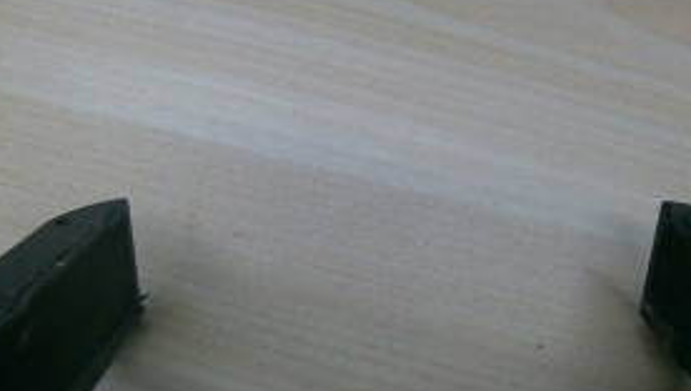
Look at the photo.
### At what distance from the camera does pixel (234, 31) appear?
Estimated at 13.1cm.

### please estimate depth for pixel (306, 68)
Estimated at 12.6cm.

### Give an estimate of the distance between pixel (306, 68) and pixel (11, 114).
Best guess: 6.7cm.

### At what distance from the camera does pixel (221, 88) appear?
Estimated at 12.3cm.

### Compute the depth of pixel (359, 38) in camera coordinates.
Maybe 13.0cm.

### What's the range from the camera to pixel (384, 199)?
Its depth is about 11.1cm.

